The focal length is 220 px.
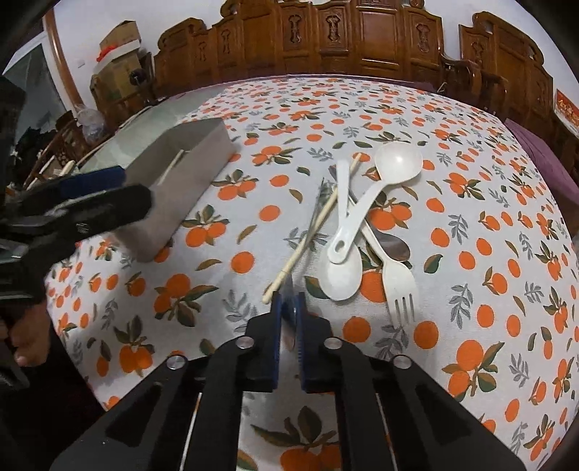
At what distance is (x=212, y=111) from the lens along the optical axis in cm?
44.9

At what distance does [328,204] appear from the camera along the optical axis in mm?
204

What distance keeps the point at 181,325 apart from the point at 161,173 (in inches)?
10.15

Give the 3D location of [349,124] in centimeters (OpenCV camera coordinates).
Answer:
(9.6, -18.8, 30.5)

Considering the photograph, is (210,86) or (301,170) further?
(210,86)

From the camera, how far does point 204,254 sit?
198 millimetres

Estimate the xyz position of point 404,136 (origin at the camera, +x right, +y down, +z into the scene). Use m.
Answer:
(0.173, -0.161, 0.272)

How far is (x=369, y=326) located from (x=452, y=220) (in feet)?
0.459

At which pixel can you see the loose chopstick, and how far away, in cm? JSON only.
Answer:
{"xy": [316, 225], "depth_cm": 19.7}

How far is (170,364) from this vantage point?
0.063 m

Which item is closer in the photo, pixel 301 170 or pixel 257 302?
pixel 257 302

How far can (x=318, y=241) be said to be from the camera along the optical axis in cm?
18.7

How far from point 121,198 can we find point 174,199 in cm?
14.1

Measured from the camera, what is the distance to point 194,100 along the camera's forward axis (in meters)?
0.583

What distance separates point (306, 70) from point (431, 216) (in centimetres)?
123.2

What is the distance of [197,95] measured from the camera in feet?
2.036

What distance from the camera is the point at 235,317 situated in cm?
15.8

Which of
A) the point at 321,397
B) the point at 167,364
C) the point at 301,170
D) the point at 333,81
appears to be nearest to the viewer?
the point at 167,364
